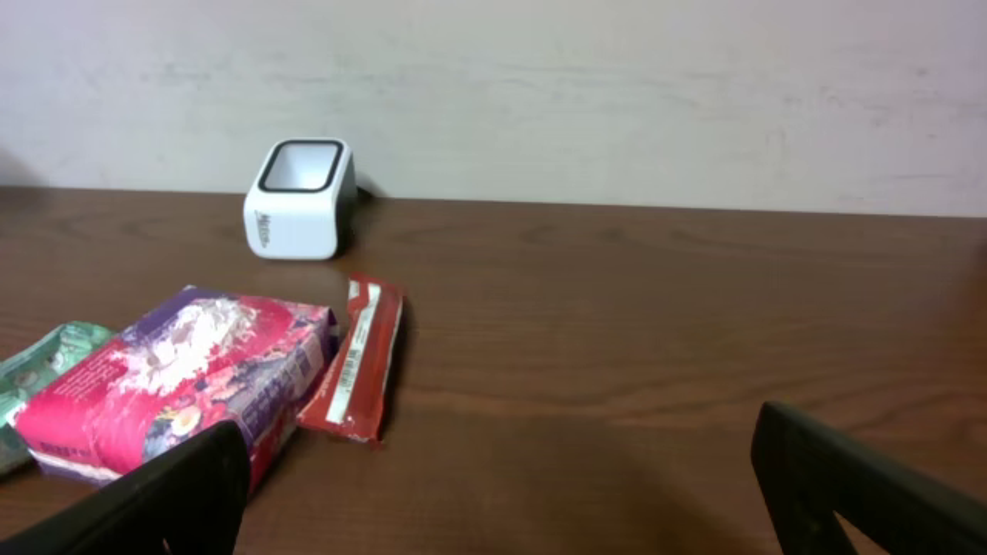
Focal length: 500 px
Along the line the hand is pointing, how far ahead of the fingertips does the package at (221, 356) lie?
around 16.4 centimetres
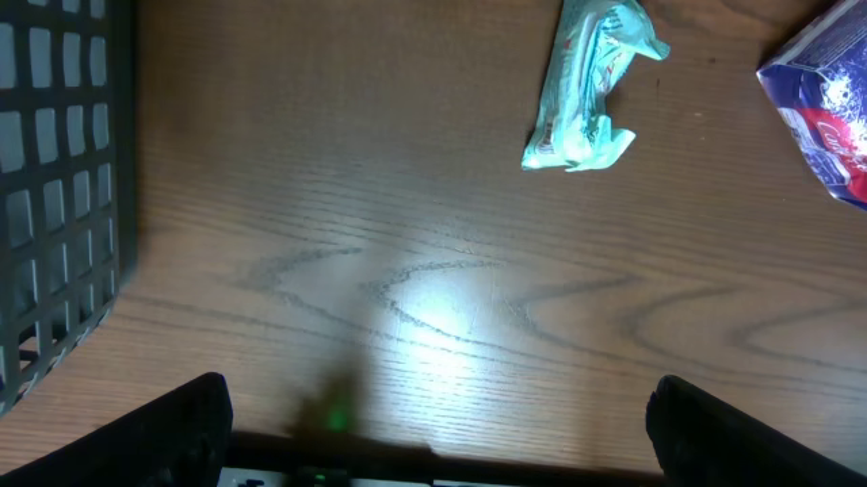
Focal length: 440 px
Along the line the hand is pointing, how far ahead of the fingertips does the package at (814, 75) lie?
around 20.4 centimetres
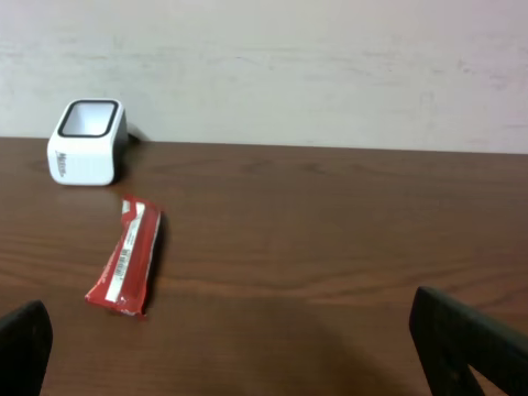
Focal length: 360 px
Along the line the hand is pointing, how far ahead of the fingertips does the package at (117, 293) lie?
around 15.8 centimetres
